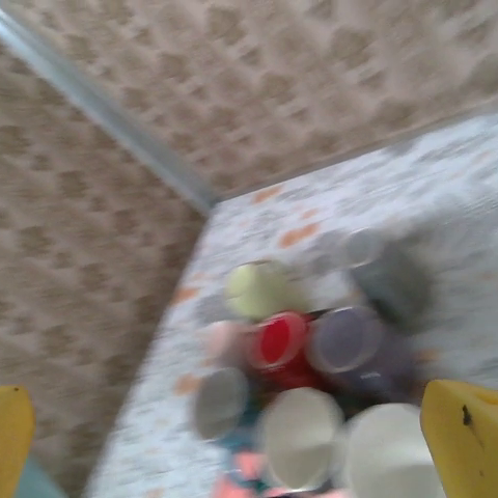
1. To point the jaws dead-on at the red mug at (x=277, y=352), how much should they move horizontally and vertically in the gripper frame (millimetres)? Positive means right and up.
[64, -227]
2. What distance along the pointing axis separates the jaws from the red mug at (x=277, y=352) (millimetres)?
294
